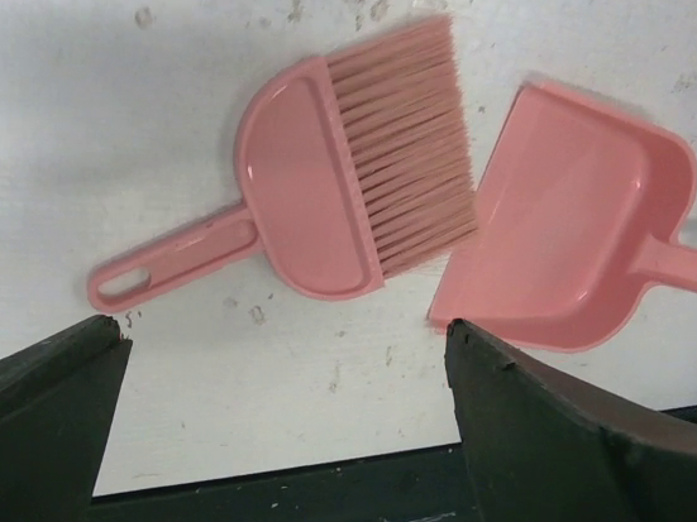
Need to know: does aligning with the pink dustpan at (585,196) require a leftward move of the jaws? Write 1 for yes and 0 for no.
0

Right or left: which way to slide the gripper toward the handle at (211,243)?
That's left.

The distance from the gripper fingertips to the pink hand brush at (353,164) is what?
Distance is 13.3 cm.

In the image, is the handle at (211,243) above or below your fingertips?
In the image, the handle at (211,243) is above the fingertips.

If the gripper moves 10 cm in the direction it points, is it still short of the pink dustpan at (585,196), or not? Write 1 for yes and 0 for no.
1

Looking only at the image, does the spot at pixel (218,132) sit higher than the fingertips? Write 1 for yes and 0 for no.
1.

